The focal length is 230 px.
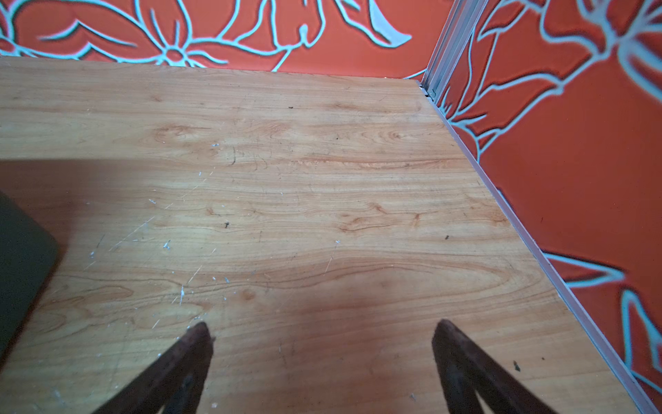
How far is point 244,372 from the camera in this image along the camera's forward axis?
5.68 inches

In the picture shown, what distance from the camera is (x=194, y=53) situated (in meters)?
0.379

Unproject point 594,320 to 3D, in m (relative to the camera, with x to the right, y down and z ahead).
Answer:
(0.275, 0.114, 0.235)

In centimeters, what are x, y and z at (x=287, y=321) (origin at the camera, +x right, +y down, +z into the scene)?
(-2.5, 8.0, 16.4)

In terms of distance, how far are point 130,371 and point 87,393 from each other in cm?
2.0

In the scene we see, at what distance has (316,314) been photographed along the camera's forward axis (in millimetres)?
169

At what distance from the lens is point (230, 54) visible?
0.386m

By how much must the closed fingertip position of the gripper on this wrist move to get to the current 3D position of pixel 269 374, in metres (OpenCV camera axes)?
(-0.033, 0.051, 0.051)

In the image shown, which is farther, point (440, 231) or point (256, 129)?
point (256, 129)

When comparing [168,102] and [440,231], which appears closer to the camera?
[440,231]

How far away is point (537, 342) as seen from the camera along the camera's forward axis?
17.4 cm

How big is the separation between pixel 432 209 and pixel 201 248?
0.726 ft

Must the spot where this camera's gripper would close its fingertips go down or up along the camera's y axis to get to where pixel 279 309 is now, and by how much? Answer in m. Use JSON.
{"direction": "down", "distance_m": 0.023}

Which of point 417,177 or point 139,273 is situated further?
point 417,177

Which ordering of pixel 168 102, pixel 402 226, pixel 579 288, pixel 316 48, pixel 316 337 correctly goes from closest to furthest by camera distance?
pixel 316 337
pixel 402 226
pixel 579 288
pixel 168 102
pixel 316 48

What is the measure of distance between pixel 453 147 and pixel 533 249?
0.484 feet

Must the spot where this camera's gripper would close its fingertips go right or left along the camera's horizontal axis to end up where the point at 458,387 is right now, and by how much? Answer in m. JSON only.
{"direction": "right", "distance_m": 0.048}

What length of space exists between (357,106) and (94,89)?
352 mm

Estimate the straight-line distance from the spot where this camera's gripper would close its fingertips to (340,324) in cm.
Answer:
8.1

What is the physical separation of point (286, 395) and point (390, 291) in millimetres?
98

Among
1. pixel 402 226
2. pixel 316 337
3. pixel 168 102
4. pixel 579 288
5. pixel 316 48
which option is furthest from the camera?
pixel 316 48

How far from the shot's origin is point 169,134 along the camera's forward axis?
0.265 m

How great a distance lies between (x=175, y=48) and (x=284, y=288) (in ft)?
1.334

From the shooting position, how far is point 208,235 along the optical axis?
0.645 feet

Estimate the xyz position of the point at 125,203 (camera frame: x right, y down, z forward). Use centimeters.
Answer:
(-17.6, 0.2, 20.7)

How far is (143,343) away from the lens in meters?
0.148

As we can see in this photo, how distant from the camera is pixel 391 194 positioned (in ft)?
0.810
